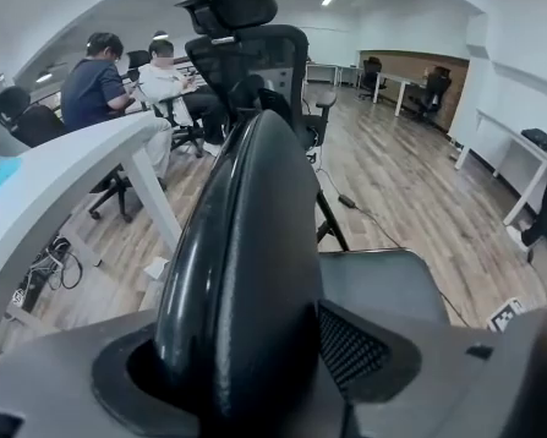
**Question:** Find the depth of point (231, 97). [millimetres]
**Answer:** I'd say 739 millimetres.

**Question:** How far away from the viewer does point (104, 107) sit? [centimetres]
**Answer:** Depth: 75.8 centimetres.

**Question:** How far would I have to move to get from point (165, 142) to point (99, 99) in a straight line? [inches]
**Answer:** It comes to 23.2 inches.

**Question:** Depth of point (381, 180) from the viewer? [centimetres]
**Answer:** 149.8 centimetres.

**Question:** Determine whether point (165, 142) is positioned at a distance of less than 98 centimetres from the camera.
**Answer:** No.

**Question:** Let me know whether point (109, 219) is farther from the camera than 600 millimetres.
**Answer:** Yes.

